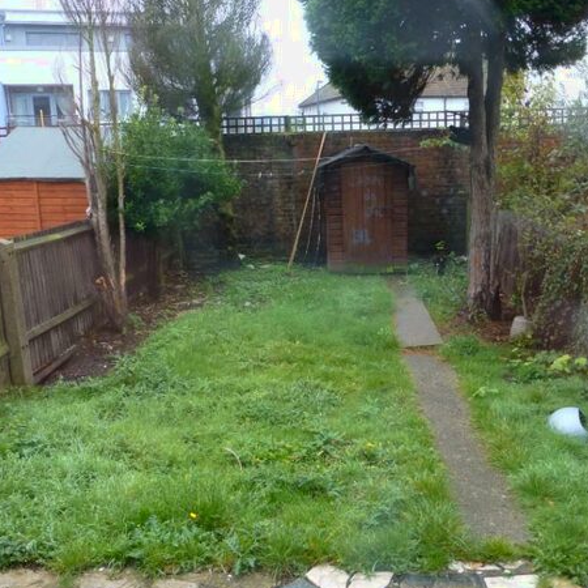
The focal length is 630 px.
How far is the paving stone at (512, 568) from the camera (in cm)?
283.5
